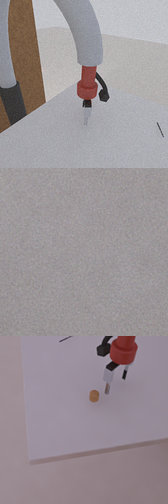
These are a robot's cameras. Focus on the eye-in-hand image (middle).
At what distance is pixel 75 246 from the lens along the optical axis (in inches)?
3.74

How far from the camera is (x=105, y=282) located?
0.319 feet

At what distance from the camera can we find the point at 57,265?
0.319 feet

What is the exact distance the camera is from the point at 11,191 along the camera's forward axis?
0.302 feet

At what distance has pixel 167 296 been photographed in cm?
9.7

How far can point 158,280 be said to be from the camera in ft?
0.315
